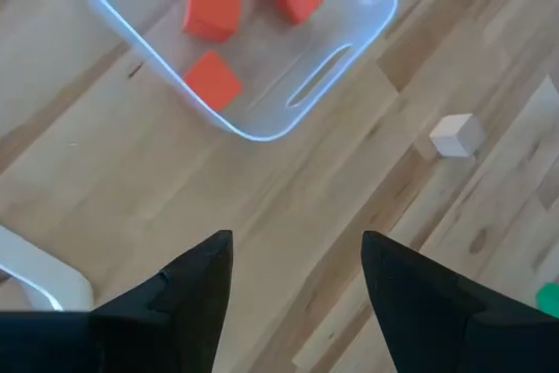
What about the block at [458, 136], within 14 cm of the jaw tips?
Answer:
no
